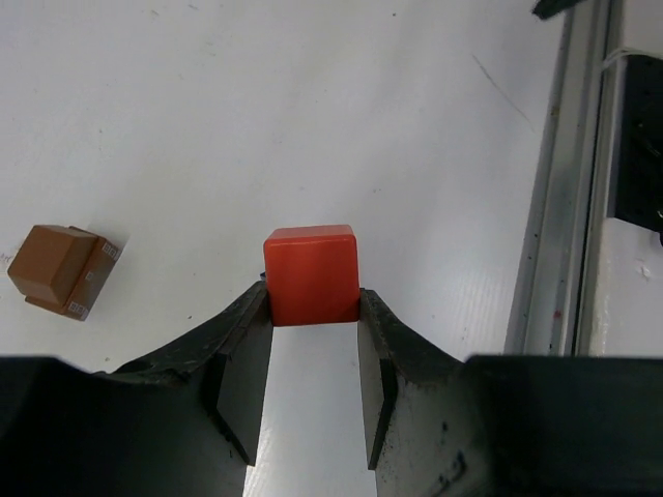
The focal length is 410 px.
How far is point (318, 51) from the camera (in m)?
0.400
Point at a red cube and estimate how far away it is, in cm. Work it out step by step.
Location: (312, 268)
Endpoints: (267, 278), (358, 272)
Span in pixels = √((358 − 267)² + (278 − 272)²) = 91 px
Real span ≈ 2.9 cm
Depth = focal length × real span / span in pixels = 410 × 2.9 / 91 = 13.1 cm
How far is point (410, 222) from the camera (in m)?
0.347
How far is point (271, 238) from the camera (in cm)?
13.2
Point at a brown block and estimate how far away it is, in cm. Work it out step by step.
Location: (45, 269)
Endpoints: (31, 297), (66, 228)
Span in pixels = √((66 − 31)² + (297 − 228)²) = 77 px
Real span ≈ 5.1 cm
Depth = focal length × real span / span in pixels = 410 × 5.1 / 77 = 27.2 cm
